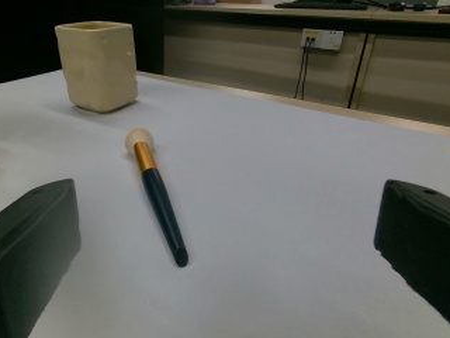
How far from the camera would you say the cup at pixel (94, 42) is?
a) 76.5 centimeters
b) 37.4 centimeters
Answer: b) 37.4 centimeters
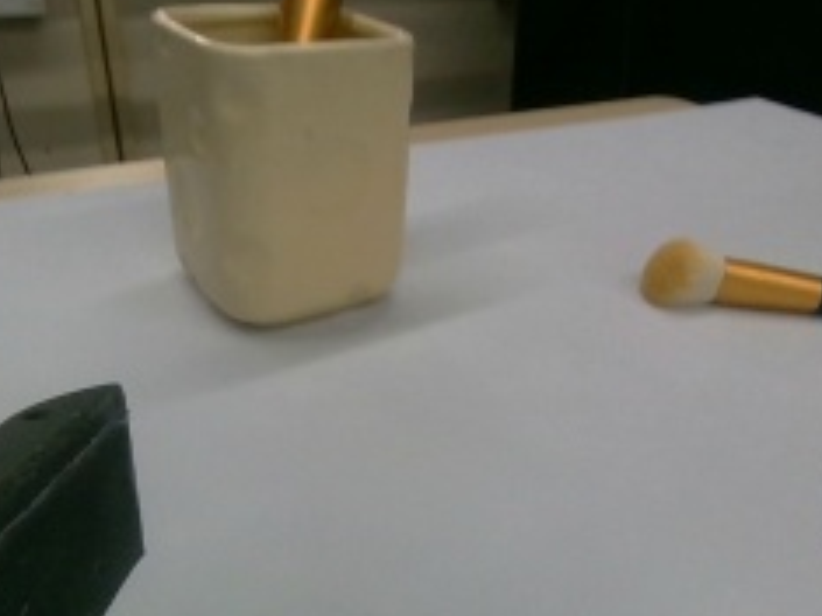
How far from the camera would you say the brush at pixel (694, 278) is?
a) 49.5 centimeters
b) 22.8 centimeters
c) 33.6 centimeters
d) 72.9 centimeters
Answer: c) 33.6 centimeters
